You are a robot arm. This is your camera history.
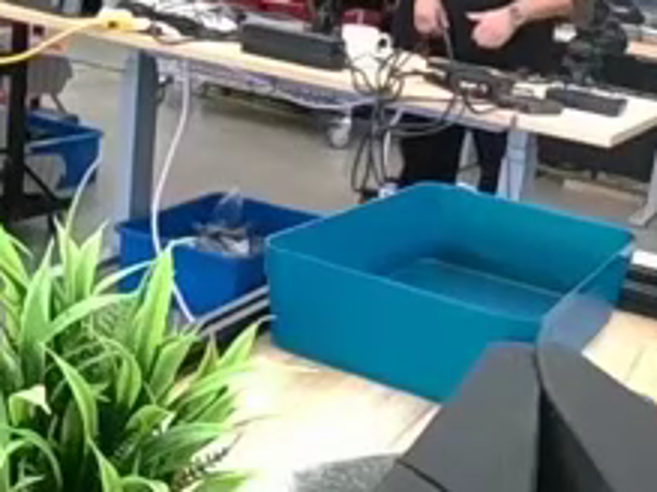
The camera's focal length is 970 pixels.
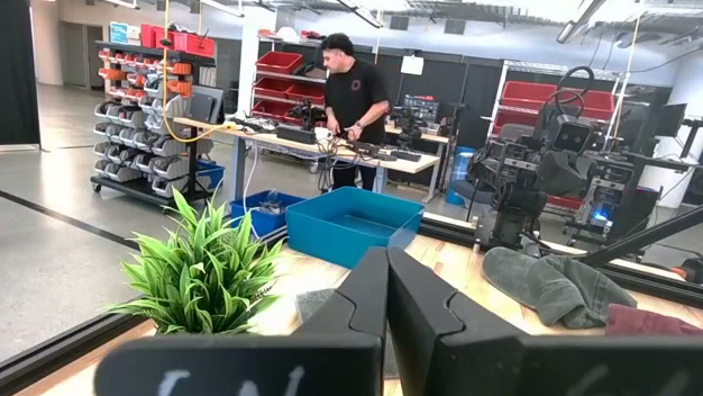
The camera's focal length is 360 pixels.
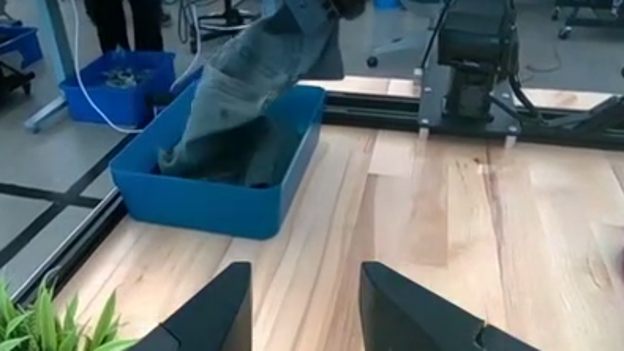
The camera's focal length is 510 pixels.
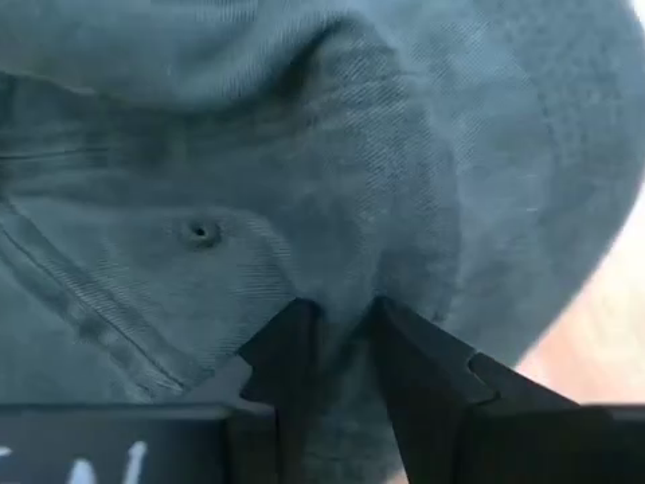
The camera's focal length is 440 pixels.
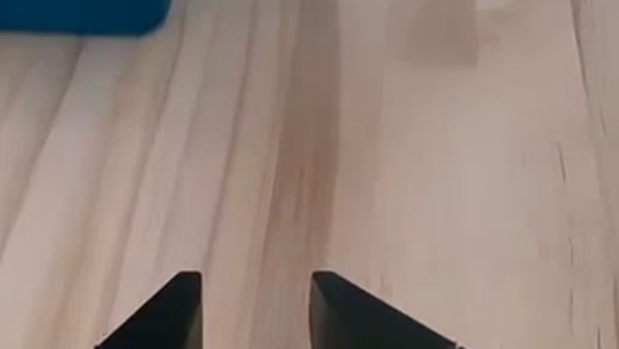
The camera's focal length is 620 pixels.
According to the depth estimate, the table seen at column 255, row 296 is 26 cm from the camera.
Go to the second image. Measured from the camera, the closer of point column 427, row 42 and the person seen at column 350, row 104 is the person seen at column 350, row 104.
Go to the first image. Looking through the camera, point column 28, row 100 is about 309 cm away.
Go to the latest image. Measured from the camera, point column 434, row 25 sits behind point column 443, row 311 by 8 cm.
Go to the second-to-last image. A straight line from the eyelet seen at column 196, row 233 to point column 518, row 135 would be 8 cm long.
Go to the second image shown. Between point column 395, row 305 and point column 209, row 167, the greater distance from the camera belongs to point column 209, row 167.
